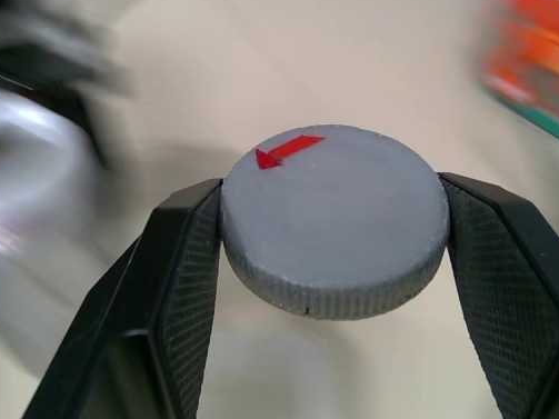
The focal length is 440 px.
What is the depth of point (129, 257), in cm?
6.9
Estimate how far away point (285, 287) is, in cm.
7.8
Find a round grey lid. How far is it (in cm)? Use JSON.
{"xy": [333, 220], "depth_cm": 8.9}
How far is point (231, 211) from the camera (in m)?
0.091
